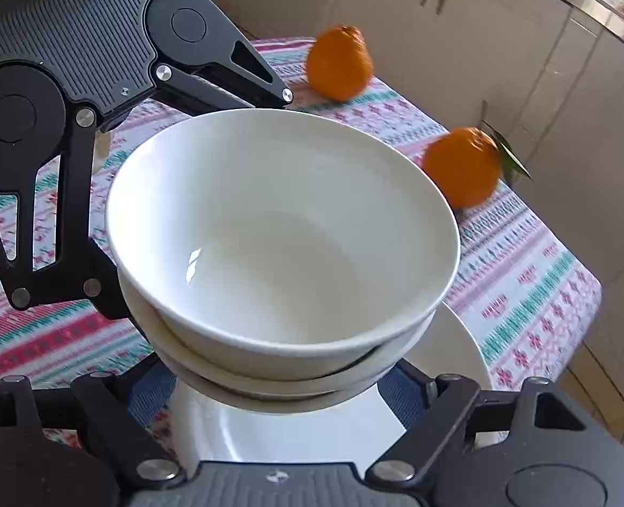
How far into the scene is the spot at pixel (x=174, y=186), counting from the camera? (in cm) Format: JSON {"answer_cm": 13.0}
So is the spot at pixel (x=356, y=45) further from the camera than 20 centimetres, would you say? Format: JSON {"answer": true}
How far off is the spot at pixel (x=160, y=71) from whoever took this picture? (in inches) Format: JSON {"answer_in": 5.6}
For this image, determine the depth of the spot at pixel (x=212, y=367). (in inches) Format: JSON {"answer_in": 3.5}
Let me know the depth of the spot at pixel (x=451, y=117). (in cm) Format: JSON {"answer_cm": 106.5}
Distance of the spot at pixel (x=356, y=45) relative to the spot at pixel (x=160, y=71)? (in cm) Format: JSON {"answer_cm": 32.8}
